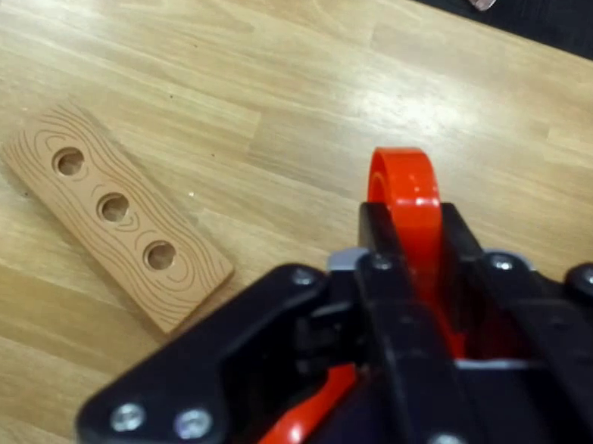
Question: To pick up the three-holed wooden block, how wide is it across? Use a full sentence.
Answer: The real-world width of the three-holed wooden block is close to 0.038 meters.

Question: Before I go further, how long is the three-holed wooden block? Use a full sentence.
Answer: The span of the three-holed wooden block along its longest direction is 0.110 meters.

